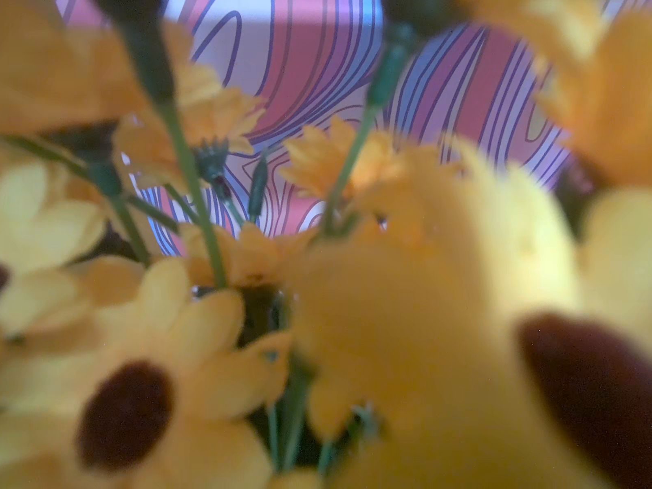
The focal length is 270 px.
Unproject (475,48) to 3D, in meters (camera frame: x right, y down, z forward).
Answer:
(0.171, -0.210, 0.321)

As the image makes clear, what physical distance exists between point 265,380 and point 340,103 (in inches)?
13.01

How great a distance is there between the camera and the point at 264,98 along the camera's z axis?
0.303 m

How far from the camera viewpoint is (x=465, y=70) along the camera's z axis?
333 mm

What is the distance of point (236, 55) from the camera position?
27.5 cm

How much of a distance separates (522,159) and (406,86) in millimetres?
230

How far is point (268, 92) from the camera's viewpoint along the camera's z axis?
0.300 m

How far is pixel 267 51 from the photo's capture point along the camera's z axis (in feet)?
0.913

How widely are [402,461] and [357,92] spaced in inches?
13.47

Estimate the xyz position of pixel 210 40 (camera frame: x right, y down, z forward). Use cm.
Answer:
(-11.6, -19.0, 26.3)

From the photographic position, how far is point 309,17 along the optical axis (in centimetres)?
27.0

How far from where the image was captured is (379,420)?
0.042m

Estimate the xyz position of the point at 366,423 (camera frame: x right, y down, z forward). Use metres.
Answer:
(0.009, 0.036, 0.060)

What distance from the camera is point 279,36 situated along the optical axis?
273mm

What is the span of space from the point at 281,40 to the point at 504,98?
29.0 cm

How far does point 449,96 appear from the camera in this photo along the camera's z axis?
348mm
